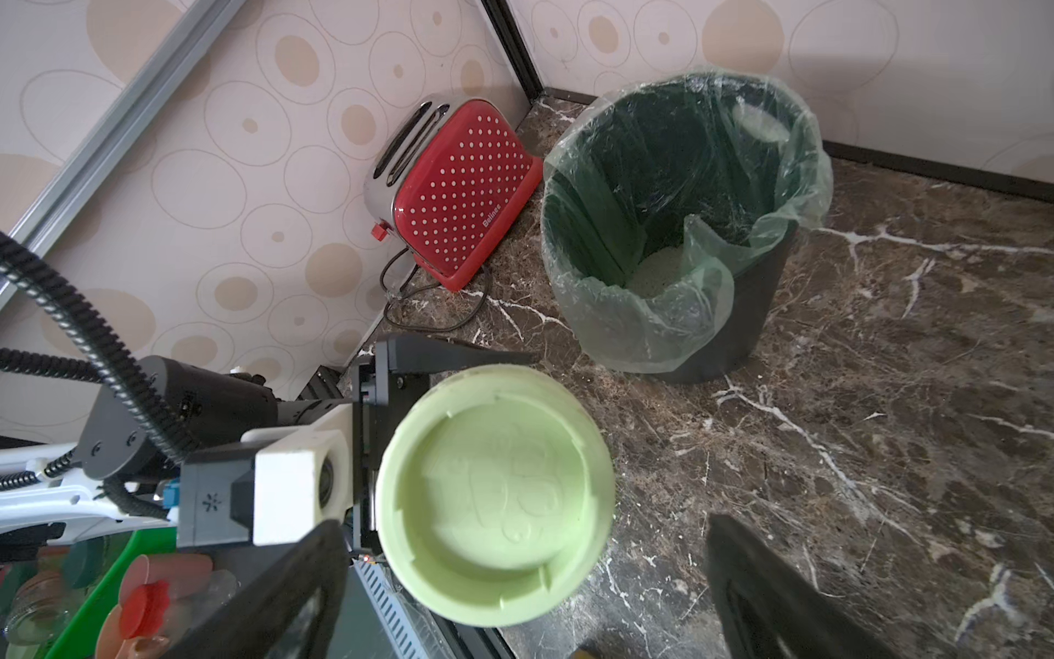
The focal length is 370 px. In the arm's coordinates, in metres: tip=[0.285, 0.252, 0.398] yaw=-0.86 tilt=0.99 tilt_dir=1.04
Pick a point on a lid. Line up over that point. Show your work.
Lid: pixel (495, 502)
Going straight down, the gripper lands at: (570, 533)
Gap right in the picture ≈ -0.022 m
Gap up in the picture ≈ 0.008 m
Picture right, in the arm's axes = (cos(yaw), sin(yaw)) = (cos(-0.86), sin(-0.86)) = (0.652, -0.758)
Picture up, in the arm's axes = (-sin(yaw), cos(yaw)) = (0.758, 0.652)
Move = gap right × picture right + gap up × picture up = -0.022 × (0.652, -0.758) + 0.008 × (0.758, 0.652) = (-0.008, 0.022) m
Target = tip + move = (0.285, 0.252) + (-0.008, 0.022) = (0.277, 0.274) m
Distance to move = √((-0.008)² + 0.022²) = 0.023 m
Lined up before the move (within 0.02 m)? 0.023 ≥ 0.02, so no
